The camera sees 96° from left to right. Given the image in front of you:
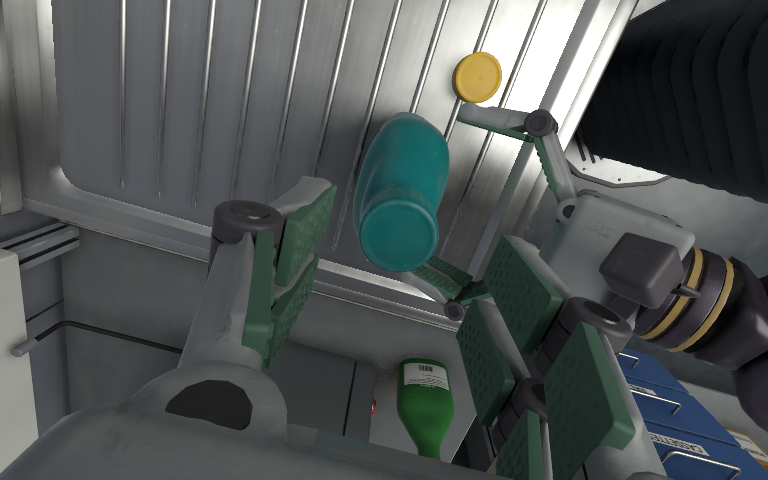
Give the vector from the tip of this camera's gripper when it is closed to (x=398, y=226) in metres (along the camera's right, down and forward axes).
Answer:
(0.001, -0.022, 0.036)

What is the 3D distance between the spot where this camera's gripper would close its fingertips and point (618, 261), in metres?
0.105

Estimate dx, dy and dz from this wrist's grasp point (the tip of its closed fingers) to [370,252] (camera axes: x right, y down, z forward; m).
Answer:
(-0.013, -0.010, 0.041)

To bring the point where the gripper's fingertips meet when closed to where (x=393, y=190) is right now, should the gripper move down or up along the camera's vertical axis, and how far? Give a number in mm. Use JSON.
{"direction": "up", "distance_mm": 41}

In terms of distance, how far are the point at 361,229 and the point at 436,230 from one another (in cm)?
3.5

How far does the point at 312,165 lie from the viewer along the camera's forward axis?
40.7 cm

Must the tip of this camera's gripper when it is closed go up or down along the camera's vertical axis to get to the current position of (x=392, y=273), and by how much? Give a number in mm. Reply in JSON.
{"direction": "down", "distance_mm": 28}

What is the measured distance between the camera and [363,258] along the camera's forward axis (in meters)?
0.450

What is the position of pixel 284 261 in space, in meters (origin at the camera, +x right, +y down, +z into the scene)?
(-0.026, 0.006, 0.093)

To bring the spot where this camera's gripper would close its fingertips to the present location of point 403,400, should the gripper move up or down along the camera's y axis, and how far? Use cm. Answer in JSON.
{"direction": "down", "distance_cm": 20.6}

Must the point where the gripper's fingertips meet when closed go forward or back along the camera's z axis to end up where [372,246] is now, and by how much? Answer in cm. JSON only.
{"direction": "forward", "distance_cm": 4.0}

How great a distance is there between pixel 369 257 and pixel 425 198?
0.042 metres

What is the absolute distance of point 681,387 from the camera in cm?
103.4

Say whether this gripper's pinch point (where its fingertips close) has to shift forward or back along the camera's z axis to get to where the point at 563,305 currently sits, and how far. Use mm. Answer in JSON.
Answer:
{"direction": "back", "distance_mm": 30}

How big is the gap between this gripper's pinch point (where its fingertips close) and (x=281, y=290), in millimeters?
42

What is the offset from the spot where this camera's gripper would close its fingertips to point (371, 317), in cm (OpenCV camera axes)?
(-2.5, 10.2, 40.6)

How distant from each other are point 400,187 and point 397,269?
1.63 inches

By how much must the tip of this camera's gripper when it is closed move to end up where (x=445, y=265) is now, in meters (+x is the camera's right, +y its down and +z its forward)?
(0.046, 0.006, 0.170)

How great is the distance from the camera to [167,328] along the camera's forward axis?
55.9 cm

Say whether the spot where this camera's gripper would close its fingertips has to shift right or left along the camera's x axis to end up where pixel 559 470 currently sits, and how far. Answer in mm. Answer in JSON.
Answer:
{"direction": "right", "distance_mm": 25}
